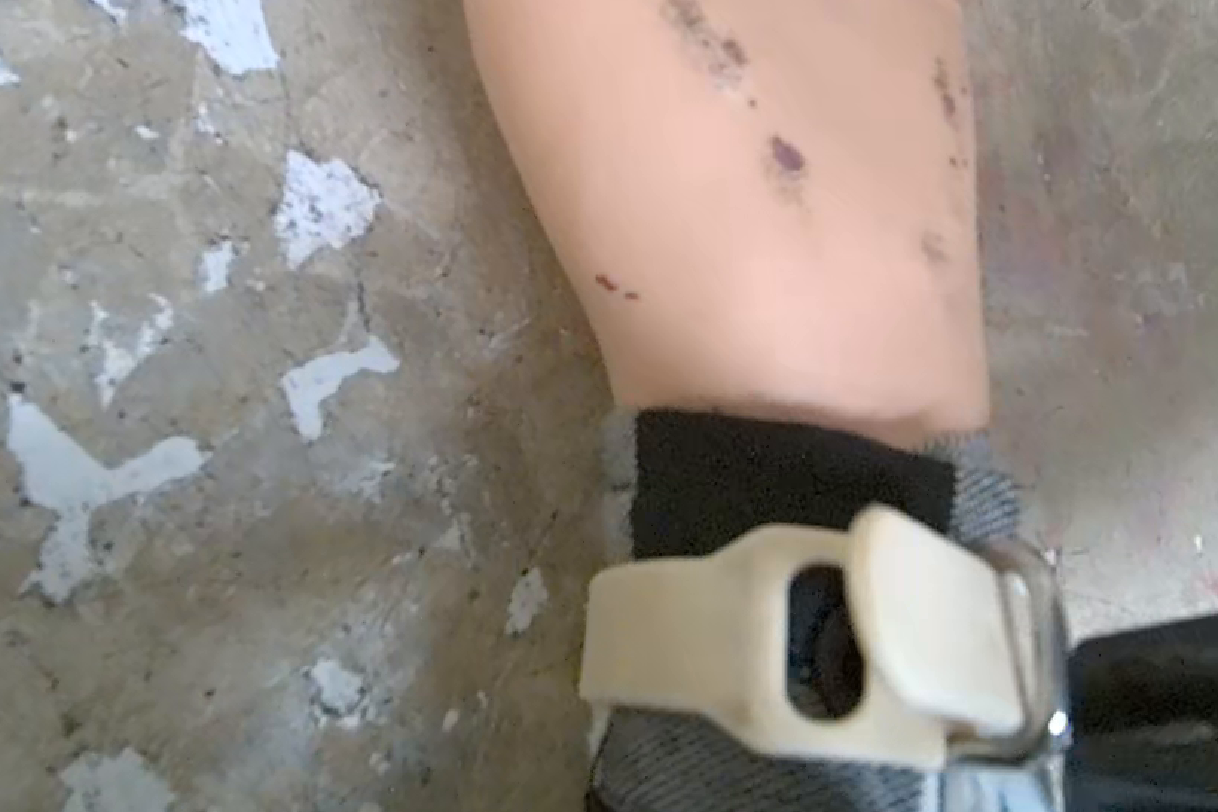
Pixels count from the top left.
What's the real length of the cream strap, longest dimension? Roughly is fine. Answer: The object referred to as the cream strap is roughly 5 cm long.
